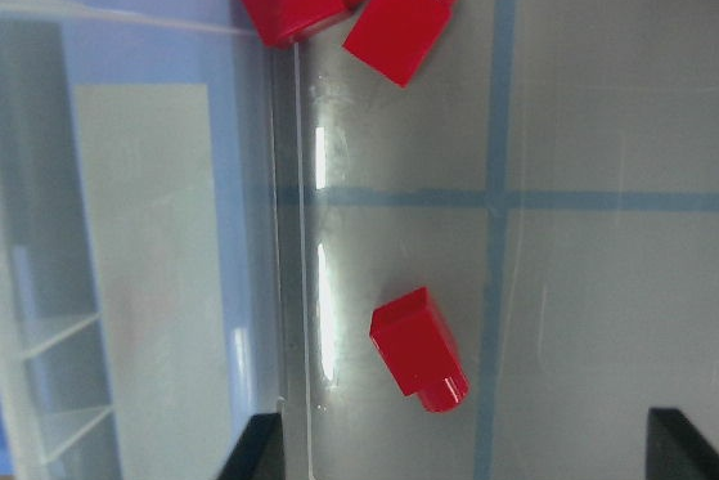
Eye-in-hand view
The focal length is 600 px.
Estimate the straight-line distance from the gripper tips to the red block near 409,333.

Around 123 millimeters

